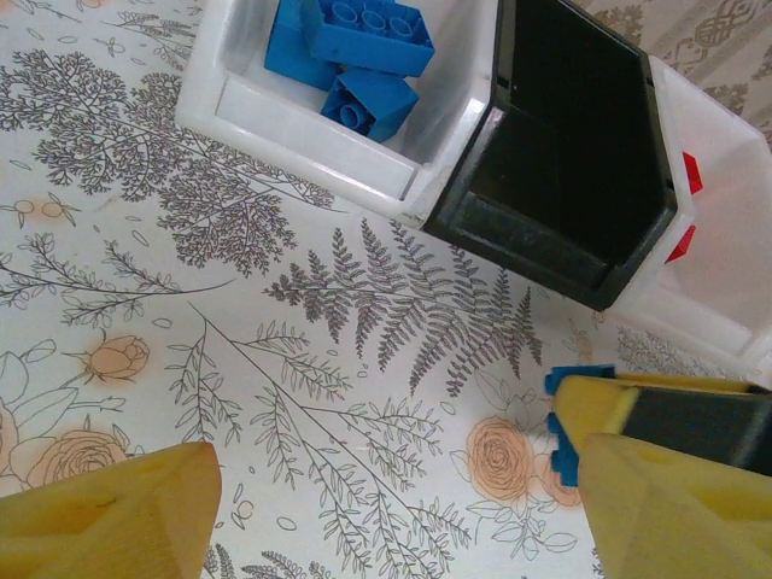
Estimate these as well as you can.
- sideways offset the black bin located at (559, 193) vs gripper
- Right by 11.7 cm.
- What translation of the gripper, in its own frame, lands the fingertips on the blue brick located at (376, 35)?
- Left by 0.9 cm / up by 8.4 cm / forward by 19.3 cm.
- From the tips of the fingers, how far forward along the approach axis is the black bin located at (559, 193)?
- Approx. 25.9 cm.
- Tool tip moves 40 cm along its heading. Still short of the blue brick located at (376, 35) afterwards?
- No.
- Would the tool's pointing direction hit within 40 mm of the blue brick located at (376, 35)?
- No.
